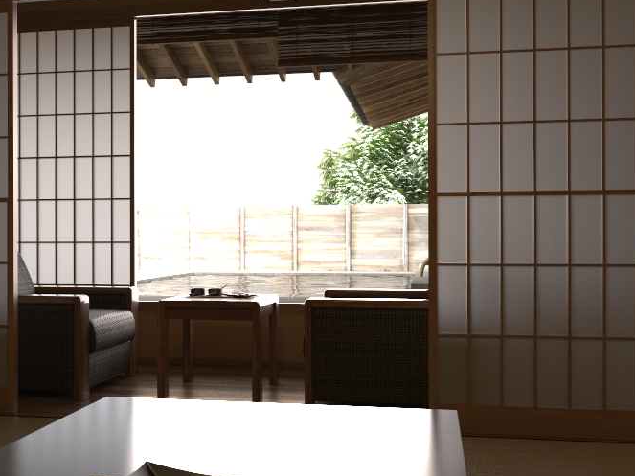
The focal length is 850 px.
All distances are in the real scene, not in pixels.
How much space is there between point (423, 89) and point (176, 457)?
7533mm

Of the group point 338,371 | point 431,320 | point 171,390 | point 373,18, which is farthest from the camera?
point 373,18

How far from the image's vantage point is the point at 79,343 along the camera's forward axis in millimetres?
4168

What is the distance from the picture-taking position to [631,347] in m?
6.78

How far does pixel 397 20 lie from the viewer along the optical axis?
17.6 ft

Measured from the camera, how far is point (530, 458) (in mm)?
3213

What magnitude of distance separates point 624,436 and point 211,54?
15.1 feet

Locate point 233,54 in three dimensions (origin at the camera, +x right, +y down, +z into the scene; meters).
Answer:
(-0.69, -1.50, 6.90)

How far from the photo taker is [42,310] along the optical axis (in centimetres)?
420

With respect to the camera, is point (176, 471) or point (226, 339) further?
point (226, 339)

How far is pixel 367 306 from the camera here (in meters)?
3.98

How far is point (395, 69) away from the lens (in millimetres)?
7499

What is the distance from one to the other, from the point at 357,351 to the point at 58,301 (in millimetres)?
1511

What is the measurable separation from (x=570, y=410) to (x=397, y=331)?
0.82 metres

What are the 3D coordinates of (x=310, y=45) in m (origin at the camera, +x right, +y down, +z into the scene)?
(-0.04, -1.23, 5.42)

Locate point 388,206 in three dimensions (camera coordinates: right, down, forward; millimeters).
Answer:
(933, -420, 11384)

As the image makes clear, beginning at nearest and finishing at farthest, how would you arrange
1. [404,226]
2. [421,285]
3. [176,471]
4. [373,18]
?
1. [176,471]
2. [373,18]
3. [421,285]
4. [404,226]

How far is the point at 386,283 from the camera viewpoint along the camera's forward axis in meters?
8.86

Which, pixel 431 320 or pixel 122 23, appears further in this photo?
pixel 122 23

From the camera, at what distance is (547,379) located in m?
6.34

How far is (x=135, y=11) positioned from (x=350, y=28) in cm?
141

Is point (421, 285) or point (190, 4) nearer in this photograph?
point (190, 4)

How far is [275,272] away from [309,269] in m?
0.71
